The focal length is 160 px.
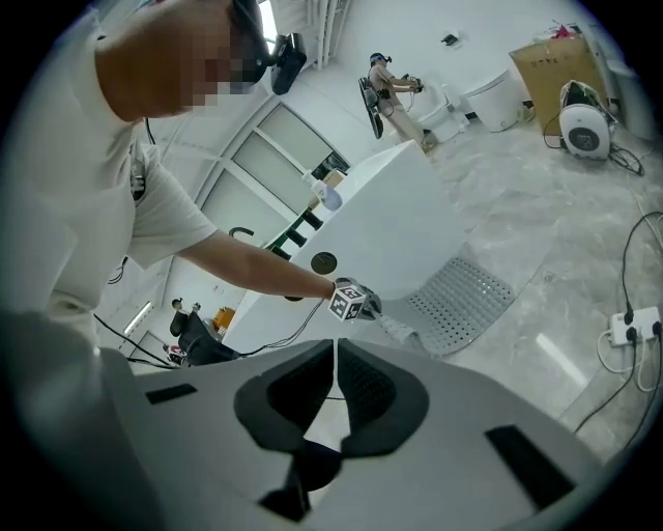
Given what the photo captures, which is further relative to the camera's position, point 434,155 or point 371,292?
point 434,155

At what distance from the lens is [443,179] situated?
1.12m

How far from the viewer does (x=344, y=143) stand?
9.454 ft

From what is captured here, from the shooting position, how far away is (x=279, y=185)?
10.542 ft

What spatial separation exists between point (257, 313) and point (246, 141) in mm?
3825

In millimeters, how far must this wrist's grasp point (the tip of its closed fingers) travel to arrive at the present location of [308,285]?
316

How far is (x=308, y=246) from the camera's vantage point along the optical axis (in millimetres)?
605

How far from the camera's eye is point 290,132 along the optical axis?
106.66 inches

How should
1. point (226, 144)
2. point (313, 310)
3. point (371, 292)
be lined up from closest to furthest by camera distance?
point (371, 292) → point (313, 310) → point (226, 144)

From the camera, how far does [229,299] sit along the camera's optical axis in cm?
378.9

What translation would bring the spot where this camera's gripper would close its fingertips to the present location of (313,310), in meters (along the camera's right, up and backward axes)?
(-0.092, -0.177, -0.657)

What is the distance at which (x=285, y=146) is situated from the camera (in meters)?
2.85

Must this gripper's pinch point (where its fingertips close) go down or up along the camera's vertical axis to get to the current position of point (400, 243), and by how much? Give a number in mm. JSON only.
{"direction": "up", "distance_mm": 144}

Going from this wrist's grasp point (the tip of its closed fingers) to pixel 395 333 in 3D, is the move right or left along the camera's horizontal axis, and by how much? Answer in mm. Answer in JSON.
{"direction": "right", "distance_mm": 205}

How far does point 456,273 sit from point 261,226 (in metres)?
3.86

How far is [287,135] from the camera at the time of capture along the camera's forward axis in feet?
8.97

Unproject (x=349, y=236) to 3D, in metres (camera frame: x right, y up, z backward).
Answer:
(0.064, 0.107, -0.600)

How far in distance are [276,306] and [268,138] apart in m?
3.60

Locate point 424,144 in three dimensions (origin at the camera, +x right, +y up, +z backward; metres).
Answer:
(1.461, 1.925, -1.946)

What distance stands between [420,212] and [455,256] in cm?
33.5

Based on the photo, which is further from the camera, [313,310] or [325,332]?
[325,332]

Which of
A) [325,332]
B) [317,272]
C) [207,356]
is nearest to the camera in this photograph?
[317,272]

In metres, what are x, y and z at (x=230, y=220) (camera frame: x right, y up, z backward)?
(-2.525, 1.088, -3.389)

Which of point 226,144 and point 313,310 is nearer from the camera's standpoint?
point 313,310

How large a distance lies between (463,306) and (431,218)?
39.1 cm

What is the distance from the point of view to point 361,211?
21.82 inches

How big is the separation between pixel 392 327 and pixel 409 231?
1.276 feet
